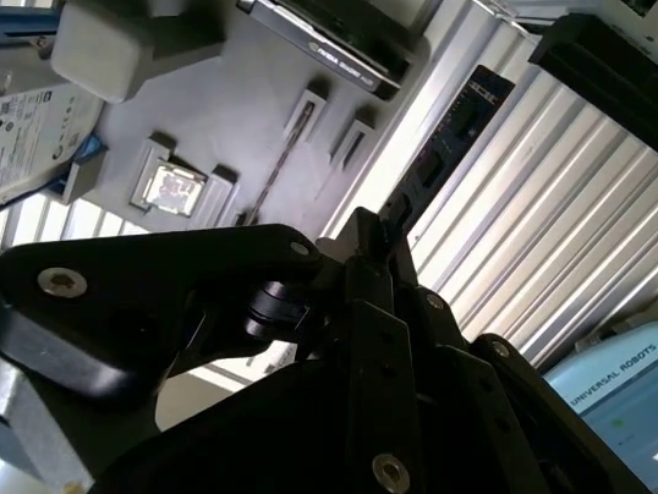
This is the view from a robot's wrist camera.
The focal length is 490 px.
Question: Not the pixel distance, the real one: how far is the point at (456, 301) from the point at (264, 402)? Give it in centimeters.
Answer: 34 cm

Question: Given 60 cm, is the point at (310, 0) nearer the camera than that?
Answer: Yes

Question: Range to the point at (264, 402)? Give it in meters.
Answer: 0.08 m

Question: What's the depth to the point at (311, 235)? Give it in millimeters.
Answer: 367 mm

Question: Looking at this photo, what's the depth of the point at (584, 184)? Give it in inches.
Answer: 13 in

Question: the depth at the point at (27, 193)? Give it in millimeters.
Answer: 296 mm

